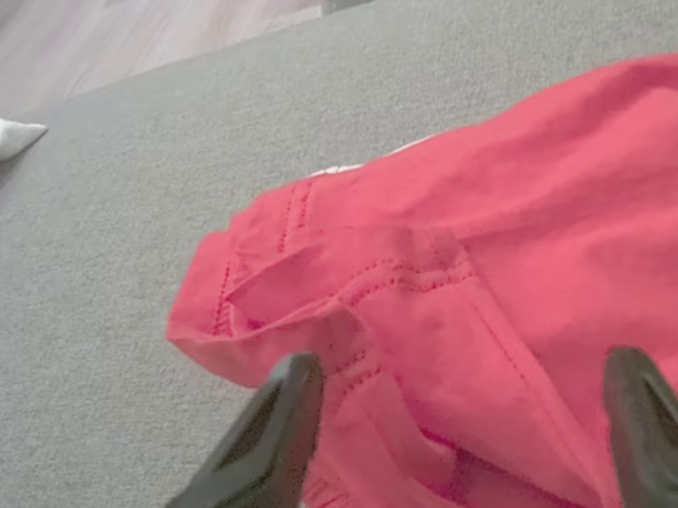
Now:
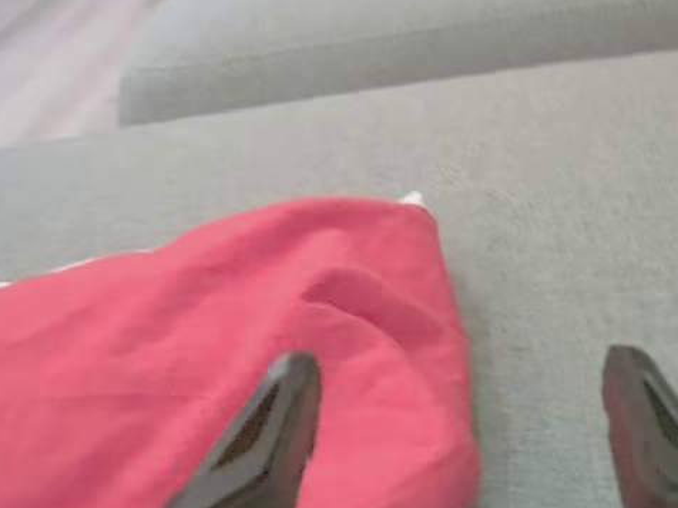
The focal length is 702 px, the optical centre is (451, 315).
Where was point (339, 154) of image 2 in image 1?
[602, 8]
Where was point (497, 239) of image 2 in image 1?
out of view
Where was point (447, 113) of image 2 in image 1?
out of view
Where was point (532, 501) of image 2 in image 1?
out of view
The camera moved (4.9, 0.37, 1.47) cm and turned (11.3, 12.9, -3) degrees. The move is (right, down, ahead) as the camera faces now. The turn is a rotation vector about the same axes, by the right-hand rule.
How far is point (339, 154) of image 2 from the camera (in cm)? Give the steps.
Match in image 1: (602, 8)
Lens distortion: small
With the camera's turn undone = (602, 8) rotated by (-11.3, -12.9, 3) degrees = (448, 171)
Parallax in x = 448 - 339 = 109 px
Pixels from centre = 448 - 451 = -3 px
Depth = (focal length · move right - pixels from centre · move ahead) / parallax = (702 · 4.9 - (-3) · 1.47) / 109 = (3439.8 - (-4.41)) / 109 = 3444.21 / 109 = 31.6 cm
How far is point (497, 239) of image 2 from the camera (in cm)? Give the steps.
Match in image 1: out of view, so can't triangulate
Estimated depth ≈ 24.6 cm
